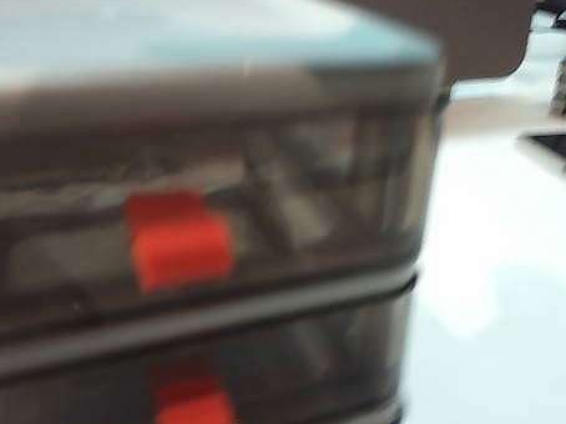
(1) Which of the two, the point at [349, 107] or the point at [469, 414], is further from the camera? Answer in a sentence.
Solution: My answer is the point at [469, 414].
(2) Is the point at [210, 351] further away from the camera than the point at [66, 196]? Return a boolean.
Solution: True
(3) From where the camera stands, is the point at [147, 415] or the point at [444, 141] closer? Answer in a sentence.
Solution: The point at [147, 415] is the nearer one.
(4) Give me the range from the camera to the point at [345, 247]. Answer in a sentence.
Solution: It's 0.123m away.
